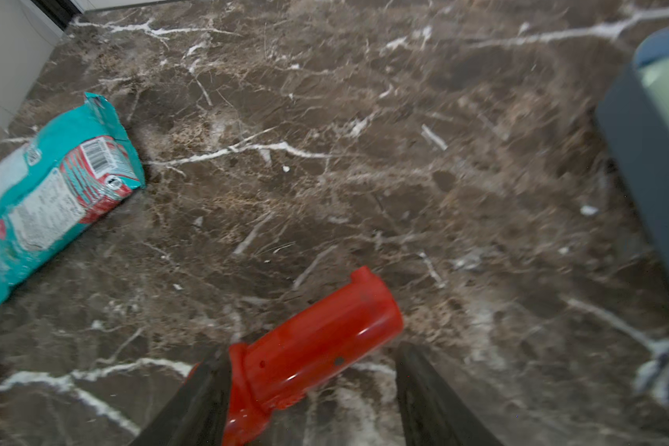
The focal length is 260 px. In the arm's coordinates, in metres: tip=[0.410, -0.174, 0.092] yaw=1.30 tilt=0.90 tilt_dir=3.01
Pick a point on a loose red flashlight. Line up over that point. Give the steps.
Loose red flashlight: pixel (326, 334)
Where the gripper would land: (328, 351)
Error right in the image: about 0.000 m
Error up in the image: about 0.007 m
Image right, in the arm's axes = (cos(yaw), sin(yaw)) = (cos(1.30), sin(1.30)) = (0.267, 0.964)
Image up, in the arm's axes = (-sin(yaw), cos(yaw)) = (-0.964, 0.267)
Move = error right * image right + error up * image up = 0.000 * (0.267, 0.964) + 0.007 * (-0.964, 0.267) = (-0.007, 0.002) m
New position = tip + move = (0.410, -0.174) + (-0.007, 0.002) = (0.403, -0.172) m
Distance to move = sqrt((-0.007)^2 + 0.002^2) = 0.007 m
Lined up to begin with (within 0.02 m)? 0.007 < 0.02, so yes
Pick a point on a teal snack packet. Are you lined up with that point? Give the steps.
Teal snack packet: pixel (57, 195)
Where the gripper would land: (328, 351)
Error right in the image: about -0.228 m
Error up in the image: about 0.108 m
Image right, in the arm's axes = (cos(yaw), sin(yaw)) = (cos(1.30), sin(1.30)) = (0.267, 0.964)
Image up, in the arm's axes = (-sin(yaw), cos(yaw)) = (-0.964, 0.267)
Move = error right * image right + error up * image up = -0.228 * (0.267, 0.964) + 0.108 * (-0.964, 0.267) = (-0.165, -0.191) m
New position = tip + move = (0.410, -0.174) + (-0.165, -0.191) = (0.245, -0.365) m
Distance to move = sqrt((-0.165)^2 + (-0.191)^2) = 0.252 m
Lined up (within 0.02 m)? 0.252 >= 0.02, so no
